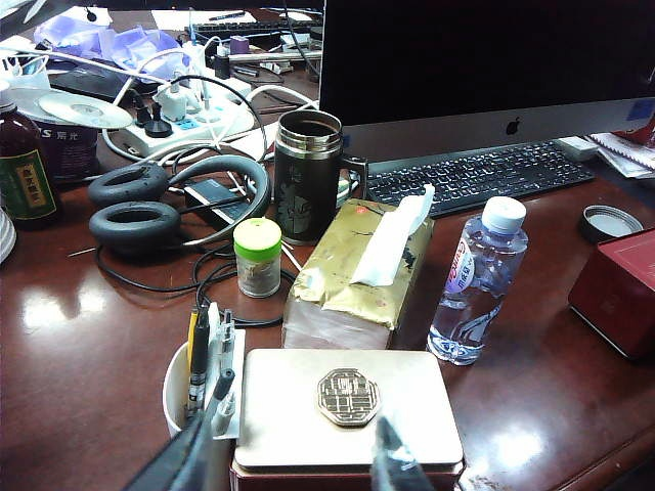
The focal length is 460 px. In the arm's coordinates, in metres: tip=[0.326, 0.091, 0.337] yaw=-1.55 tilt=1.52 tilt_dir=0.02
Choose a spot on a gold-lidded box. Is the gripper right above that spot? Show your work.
Gold-lidded box: pixel (348, 404)
Where the gripper would land: below the image
Offset right in the image ~ 0.028 m
Offset up in the image ~ 0.146 m
Image right, in the arm's axes = (cos(yaw), sin(yaw)) = (cos(-1.55), sin(-1.55)) = (0.021, -1.000)
Image up, in the arm's axes = (-sin(yaw), cos(yaw)) = (1.000, 0.021)
Move = offset right * image right + offset up * image up = 0.028 * (0.021, -1.000) + 0.146 * (1.000, 0.021) = (0.147, -0.025) m
Target = tip + move = (0.326, 0.091) + (0.147, -0.025) = (0.473, 0.066) m
Length of the move = sqrt(0.147**2 + (-0.025)**2) = 0.149 m
Lined up (within 0.02 m)? 0.149 >= 0.02, so no
